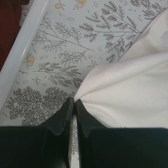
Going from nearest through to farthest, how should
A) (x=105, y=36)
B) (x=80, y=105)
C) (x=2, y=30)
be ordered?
1. (x=80, y=105)
2. (x=2, y=30)
3. (x=105, y=36)

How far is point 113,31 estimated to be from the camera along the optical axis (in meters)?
0.25

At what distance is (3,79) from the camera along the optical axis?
12.4 centimetres

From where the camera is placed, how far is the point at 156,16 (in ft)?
0.89

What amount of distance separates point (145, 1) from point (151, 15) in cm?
2.5

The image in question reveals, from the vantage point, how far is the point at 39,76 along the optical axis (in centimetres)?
22.8

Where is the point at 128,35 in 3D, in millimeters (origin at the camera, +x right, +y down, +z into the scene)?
(76, -84, 259)

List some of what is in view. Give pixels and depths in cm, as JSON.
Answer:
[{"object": "cream-white shirt", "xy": [152, 79], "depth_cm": 24.5}]

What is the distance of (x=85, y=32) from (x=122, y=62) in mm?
80

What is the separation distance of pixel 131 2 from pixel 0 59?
23.6 cm

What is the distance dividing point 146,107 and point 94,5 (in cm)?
19.0

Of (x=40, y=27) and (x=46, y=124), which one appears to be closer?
(x=46, y=124)

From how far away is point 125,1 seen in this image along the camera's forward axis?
25.9 cm

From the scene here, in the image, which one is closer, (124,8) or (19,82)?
(19,82)

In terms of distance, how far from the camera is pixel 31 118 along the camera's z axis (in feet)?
0.74

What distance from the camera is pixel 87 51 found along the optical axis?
0.801 ft

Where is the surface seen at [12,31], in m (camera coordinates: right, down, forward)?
(-0.086, -0.064, 0.171)

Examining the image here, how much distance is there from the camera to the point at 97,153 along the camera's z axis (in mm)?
30
